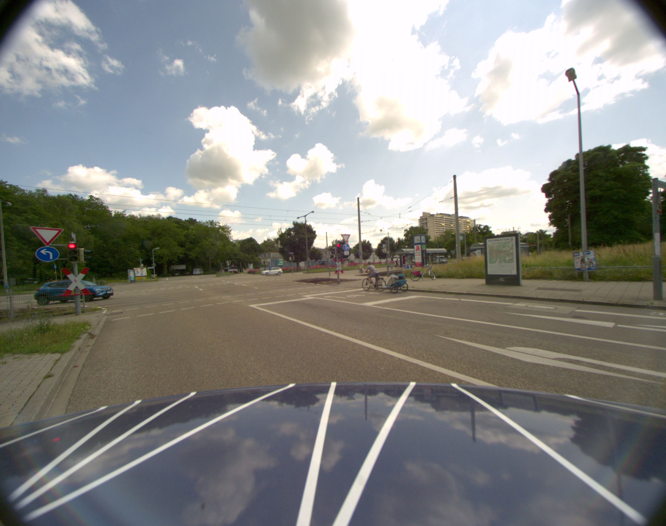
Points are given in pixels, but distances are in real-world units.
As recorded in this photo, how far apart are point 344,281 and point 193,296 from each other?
13.0 m

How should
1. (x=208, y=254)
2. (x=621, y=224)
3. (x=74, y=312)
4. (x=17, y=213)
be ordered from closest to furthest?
(x=74, y=312) < (x=17, y=213) < (x=621, y=224) < (x=208, y=254)

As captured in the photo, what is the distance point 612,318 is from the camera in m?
5.84

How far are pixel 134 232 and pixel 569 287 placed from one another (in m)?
79.8

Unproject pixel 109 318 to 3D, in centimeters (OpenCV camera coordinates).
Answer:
(-963, 224, 1002)

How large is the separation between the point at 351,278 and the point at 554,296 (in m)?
20.0

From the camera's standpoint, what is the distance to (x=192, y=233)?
238ft

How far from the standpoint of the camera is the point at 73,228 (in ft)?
146

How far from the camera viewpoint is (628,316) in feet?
20.0

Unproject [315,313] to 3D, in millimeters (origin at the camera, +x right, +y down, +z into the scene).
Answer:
(-631, 1603, 7825)

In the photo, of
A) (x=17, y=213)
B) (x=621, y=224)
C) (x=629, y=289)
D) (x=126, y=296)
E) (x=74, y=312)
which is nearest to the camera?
(x=629, y=289)

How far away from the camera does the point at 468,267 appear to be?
17.0 meters

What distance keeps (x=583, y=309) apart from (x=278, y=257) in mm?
76471

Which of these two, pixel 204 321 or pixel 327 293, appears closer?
pixel 204 321

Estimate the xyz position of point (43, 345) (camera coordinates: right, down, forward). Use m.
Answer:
(-6.55, 1.79, 5.26)

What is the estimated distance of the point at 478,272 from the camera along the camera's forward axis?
14.7 m

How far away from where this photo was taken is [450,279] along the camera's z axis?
1547 centimetres

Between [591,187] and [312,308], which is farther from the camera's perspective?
[591,187]

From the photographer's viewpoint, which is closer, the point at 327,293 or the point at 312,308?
the point at 312,308

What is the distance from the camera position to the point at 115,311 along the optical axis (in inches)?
459

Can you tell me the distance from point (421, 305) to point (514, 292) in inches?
176

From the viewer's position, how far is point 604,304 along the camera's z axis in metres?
7.07

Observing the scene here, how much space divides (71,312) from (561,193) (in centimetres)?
6476
